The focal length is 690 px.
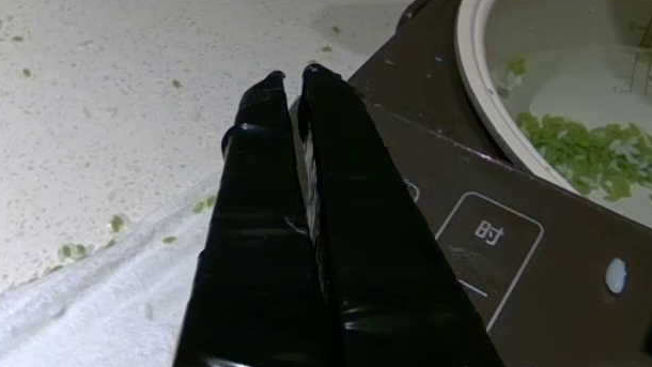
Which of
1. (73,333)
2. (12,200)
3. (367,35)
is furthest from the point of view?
(367,35)

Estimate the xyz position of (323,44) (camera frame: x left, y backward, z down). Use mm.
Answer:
(2, -525, -106)

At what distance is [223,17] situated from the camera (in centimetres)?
53.7

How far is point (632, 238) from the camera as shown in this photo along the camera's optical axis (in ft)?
0.512

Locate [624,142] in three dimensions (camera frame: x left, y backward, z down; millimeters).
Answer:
(-150, -366, -21)

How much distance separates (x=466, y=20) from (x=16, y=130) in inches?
11.87

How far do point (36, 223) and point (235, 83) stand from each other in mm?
170

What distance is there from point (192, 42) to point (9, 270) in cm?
22.7

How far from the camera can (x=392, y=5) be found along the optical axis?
1.870ft

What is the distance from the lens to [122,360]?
1.071 ft

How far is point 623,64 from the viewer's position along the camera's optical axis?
14.81 inches

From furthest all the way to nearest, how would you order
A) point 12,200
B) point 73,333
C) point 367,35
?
1. point 367,35
2. point 12,200
3. point 73,333

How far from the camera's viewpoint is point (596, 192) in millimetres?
352

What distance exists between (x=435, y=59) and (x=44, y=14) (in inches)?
14.55

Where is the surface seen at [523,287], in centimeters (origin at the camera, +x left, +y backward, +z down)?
(-4.0, -14.9, 2.1)

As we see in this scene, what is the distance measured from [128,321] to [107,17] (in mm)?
276

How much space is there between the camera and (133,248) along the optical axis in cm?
37.0

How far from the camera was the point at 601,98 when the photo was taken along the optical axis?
0.374 metres

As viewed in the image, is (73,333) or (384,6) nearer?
(73,333)

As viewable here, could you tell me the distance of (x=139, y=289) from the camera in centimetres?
35.3

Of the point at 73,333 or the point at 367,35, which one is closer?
the point at 73,333

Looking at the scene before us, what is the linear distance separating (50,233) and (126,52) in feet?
0.554

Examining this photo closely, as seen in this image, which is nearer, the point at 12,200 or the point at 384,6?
the point at 12,200
